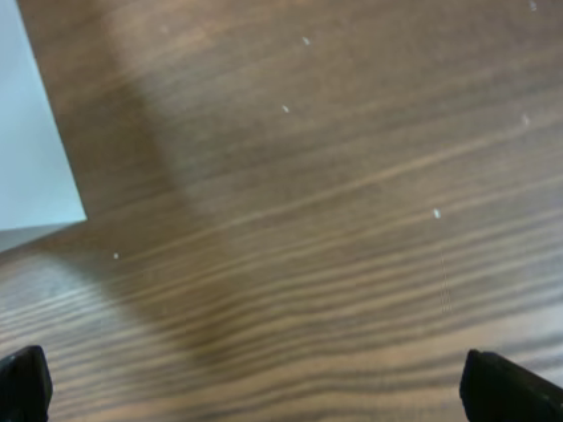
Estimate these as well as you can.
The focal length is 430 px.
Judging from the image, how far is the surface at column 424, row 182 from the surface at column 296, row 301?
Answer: 111 millimetres or so.
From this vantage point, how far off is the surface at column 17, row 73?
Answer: Approximately 292 millimetres.
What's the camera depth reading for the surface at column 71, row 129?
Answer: Roughly 312 millimetres.
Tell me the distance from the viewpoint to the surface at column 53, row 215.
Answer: Close to 282 millimetres.
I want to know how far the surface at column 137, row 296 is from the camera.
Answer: Approximately 309 millimetres.
